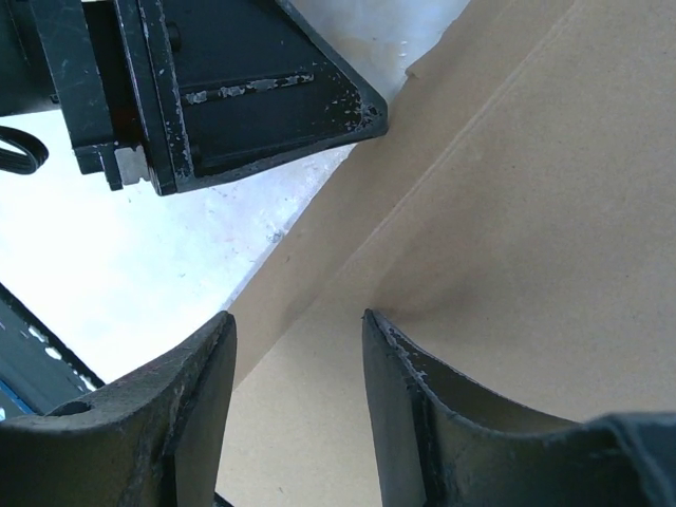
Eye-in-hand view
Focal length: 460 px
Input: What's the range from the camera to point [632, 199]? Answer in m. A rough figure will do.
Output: 0.12 meters
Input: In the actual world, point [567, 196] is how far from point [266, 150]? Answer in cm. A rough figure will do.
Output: 9 centimeters
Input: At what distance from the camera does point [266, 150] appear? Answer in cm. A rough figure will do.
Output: 14 centimeters
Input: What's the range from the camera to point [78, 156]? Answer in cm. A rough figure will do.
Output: 10 centimeters
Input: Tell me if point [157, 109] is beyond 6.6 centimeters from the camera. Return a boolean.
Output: true
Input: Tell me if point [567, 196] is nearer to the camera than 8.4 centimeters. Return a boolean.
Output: false
